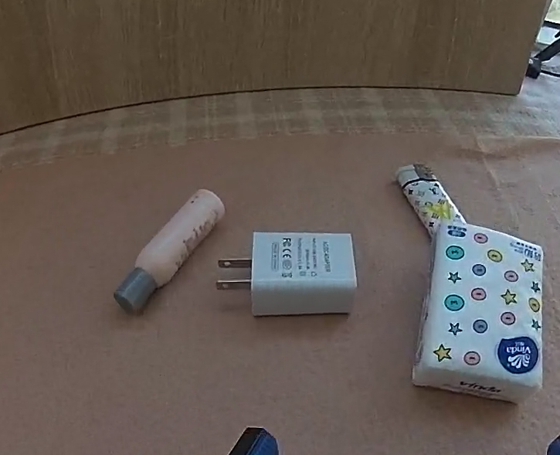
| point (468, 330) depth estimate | 0.179 m |
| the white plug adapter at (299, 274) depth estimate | 0.207 m |
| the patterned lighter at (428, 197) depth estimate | 0.260 m |
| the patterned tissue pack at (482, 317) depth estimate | 0.182 m |
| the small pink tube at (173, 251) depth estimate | 0.226 m |
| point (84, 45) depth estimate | 0.312 m |
